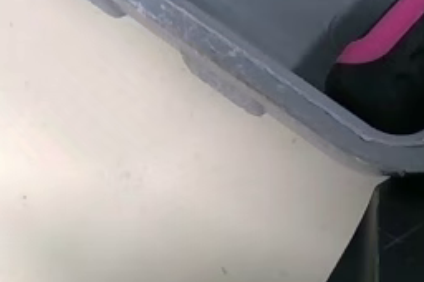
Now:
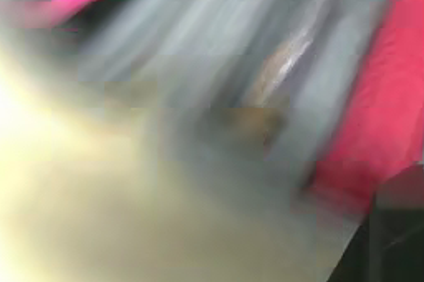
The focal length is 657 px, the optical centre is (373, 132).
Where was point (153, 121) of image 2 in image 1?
out of view
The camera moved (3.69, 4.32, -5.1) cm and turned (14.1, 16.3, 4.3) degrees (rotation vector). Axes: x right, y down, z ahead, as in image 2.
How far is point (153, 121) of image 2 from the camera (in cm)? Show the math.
Match in image 1: out of view, so can't triangulate
Depth: about 14.0 cm
